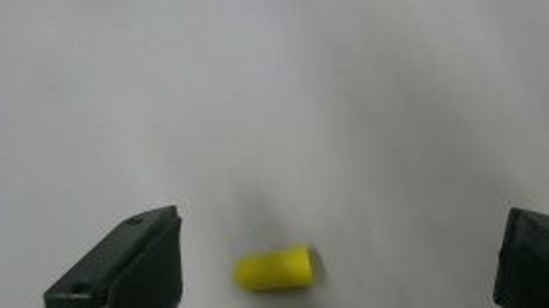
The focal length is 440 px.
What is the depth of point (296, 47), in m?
0.154
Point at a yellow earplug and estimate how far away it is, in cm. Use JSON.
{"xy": [278, 268], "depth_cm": 13.2}
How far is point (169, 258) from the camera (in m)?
0.089
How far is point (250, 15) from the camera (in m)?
0.156
